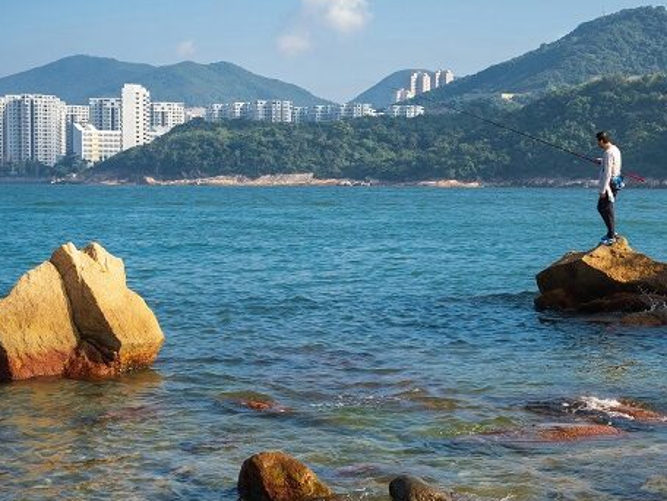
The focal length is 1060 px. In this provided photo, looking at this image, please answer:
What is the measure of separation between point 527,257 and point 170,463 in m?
28.7

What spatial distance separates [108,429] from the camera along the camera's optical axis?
1151 centimetres

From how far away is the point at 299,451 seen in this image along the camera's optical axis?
10.5 meters

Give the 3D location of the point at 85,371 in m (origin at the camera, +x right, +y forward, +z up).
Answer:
(-3.29, 14.43, -1.61)

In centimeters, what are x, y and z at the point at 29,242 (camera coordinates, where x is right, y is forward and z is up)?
(-1293, 4639, 36)

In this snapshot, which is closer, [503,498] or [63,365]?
[503,498]

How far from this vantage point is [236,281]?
1106 inches

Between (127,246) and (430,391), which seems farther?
(127,246)

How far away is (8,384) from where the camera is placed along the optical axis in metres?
13.8

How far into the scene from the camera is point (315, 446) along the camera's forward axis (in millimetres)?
10711

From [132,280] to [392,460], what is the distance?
19.5 m

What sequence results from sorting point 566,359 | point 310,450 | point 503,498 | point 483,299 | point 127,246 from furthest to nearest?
1. point 127,246
2. point 483,299
3. point 566,359
4. point 310,450
5. point 503,498

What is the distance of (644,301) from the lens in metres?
19.9

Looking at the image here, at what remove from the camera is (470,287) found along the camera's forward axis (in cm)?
2680

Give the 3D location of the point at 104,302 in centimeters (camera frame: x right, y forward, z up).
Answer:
(-306, 1447, -69)

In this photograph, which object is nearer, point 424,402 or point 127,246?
point 424,402

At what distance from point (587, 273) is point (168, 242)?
27.4m

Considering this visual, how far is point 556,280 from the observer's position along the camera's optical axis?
70.0 ft

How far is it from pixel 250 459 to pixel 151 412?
3597 mm

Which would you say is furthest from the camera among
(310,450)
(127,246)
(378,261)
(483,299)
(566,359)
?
(127,246)

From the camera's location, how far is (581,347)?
1680 cm

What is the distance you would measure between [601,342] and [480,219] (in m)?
53.8

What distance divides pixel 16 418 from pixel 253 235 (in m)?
39.9
